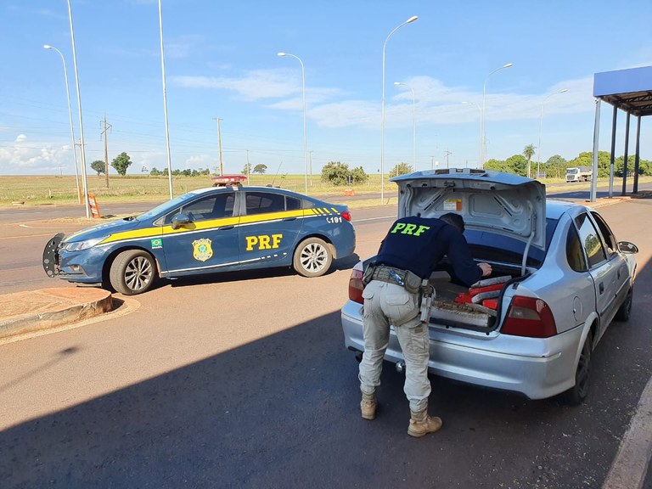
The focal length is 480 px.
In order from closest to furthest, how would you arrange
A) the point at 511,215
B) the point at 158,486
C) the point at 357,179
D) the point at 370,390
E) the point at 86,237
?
1. the point at 158,486
2. the point at 370,390
3. the point at 511,215
4. the point at 86,237
5. the point at 357,179

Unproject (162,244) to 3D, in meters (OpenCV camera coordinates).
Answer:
(-2.36, 0.01, 6.97)

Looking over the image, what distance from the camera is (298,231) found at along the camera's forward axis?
8.04 meters

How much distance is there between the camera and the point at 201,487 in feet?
8.61

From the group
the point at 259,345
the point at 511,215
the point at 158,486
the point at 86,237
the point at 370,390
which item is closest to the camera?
the point at 158,486

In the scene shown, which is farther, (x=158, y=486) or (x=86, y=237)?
(x=86, y=237)

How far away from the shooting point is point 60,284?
789cm

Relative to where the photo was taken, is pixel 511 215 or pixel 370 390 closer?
pixel 370 390

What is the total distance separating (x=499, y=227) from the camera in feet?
13.6

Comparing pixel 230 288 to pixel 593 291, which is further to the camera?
pixel 230 288

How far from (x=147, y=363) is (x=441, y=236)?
2933 millimetres

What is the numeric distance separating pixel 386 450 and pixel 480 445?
0.59 m

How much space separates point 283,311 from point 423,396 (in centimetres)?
321

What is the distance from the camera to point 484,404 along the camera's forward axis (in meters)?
3.54

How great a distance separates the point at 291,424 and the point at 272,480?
0.59 meters

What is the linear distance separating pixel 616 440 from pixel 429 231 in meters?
1.76

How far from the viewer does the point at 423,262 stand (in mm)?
2982

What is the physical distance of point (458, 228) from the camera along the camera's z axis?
11.3ft

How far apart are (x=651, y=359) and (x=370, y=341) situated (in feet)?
9.24

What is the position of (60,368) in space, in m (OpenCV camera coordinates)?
(-2.35, 1.10, 4.27)

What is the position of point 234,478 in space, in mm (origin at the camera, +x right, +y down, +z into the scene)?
(-512, 1311, 2703)

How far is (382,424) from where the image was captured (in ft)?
10.6

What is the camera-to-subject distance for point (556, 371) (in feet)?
9.95
